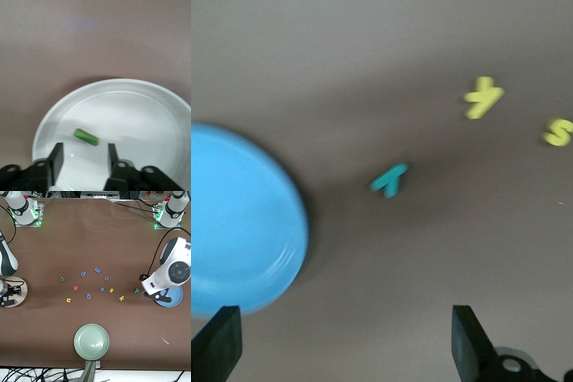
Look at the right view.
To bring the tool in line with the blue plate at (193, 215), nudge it left.
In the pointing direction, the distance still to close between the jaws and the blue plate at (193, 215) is 0.182 m.
